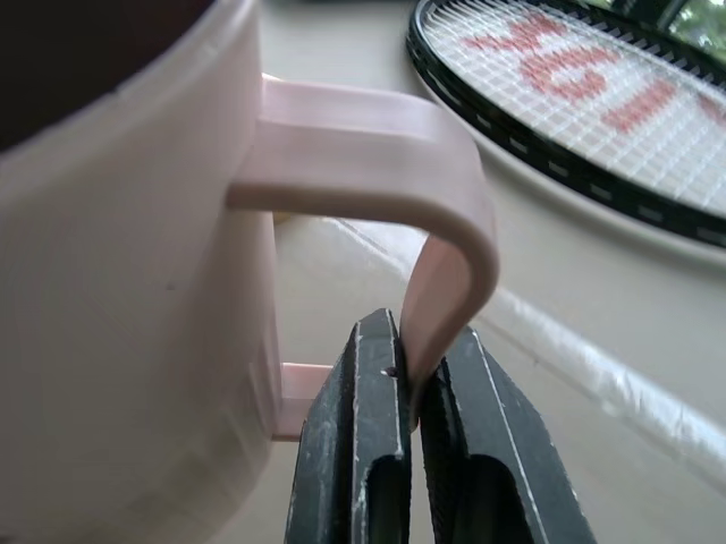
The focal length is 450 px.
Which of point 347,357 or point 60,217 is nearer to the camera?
point 60,217

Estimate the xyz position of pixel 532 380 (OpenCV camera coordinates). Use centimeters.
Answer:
(7.3, 4.5, 18.4)

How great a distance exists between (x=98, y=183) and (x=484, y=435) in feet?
0.194

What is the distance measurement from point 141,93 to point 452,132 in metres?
0.041

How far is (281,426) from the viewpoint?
10.3 cm

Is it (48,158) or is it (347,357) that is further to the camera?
(347,357)

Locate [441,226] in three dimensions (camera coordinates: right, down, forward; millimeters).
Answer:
(10, -6, 55)

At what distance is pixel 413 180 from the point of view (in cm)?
5.5

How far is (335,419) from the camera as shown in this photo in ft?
0.210

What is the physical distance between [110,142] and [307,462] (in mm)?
48

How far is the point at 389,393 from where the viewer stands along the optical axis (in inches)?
2.59

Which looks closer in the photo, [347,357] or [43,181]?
[43,181]

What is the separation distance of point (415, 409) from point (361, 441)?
0.80 inches

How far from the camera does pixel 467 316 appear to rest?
0.063 meters

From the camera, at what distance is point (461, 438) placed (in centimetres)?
6.2

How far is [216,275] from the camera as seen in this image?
0.065 m

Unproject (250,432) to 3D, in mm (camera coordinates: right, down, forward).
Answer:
(-22, 34, 94)

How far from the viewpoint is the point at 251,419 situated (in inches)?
3.60

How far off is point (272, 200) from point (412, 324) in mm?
34

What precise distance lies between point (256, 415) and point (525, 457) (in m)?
0.054

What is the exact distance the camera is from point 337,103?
64mm
